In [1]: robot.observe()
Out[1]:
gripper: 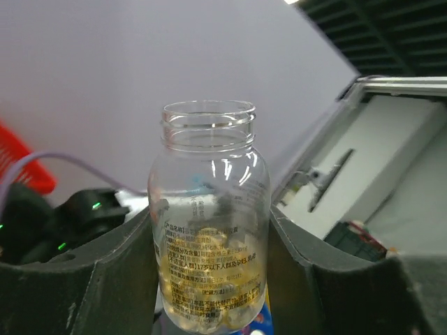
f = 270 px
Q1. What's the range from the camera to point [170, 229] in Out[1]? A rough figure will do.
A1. 99 millimeters

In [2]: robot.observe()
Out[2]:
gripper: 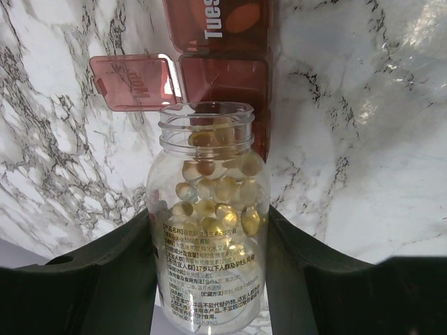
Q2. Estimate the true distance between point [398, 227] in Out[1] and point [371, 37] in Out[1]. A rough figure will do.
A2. 1774 millimeters

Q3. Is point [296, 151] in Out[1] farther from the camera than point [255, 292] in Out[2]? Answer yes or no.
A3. yes

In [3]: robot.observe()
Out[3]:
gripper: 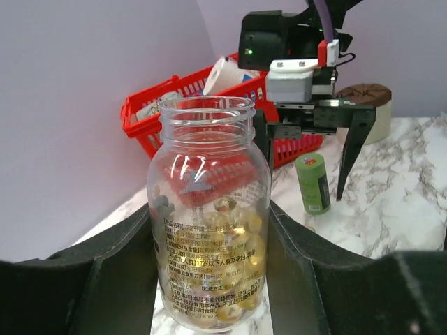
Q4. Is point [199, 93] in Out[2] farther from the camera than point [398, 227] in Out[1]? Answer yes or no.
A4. no

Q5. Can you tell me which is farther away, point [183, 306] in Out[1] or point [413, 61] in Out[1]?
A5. point [413, 61] in Out[1]

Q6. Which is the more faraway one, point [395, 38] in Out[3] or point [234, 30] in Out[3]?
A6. point [234, 30] in Out[3]

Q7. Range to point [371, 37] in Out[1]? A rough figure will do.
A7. 2475 millimeters

